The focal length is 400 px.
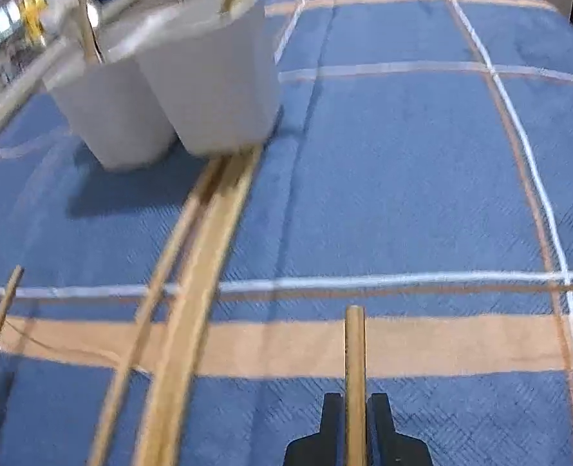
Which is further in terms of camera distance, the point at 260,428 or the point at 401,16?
the point at 401,16

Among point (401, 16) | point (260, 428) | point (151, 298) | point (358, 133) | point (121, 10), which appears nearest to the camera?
point (260, 428)

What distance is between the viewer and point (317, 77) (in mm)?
308

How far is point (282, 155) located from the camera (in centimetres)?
24.9

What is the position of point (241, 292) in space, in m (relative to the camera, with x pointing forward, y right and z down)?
(0.191, -0.022, 0.028)

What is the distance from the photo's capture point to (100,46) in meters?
0.262

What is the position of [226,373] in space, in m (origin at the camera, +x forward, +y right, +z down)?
(0.165, -0.027, 0.060)

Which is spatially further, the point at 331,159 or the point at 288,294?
the point at 331,159

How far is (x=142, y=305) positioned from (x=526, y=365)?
0.188 m

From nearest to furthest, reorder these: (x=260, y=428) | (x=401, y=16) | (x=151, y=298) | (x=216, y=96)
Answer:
(x=260, y=428), (x=151, y=298), (x=216, y=96), (x=401, y=16)

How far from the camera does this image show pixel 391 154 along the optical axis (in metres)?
0.227

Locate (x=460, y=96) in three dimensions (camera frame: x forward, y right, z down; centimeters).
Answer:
(25.4, 11.9, -10.3)

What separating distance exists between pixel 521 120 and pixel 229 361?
23.3cm

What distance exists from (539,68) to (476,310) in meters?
0.247

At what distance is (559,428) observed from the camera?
111 millimetres

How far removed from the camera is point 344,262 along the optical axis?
186 mm

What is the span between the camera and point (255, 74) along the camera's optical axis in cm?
22.4

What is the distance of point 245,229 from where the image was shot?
216 millimetres

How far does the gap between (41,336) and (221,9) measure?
23.8 centimetres

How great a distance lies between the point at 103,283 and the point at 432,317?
185 mm

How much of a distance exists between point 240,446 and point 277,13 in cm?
47.8

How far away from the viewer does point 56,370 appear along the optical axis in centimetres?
19.2

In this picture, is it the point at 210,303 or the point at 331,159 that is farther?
the point at 331,159
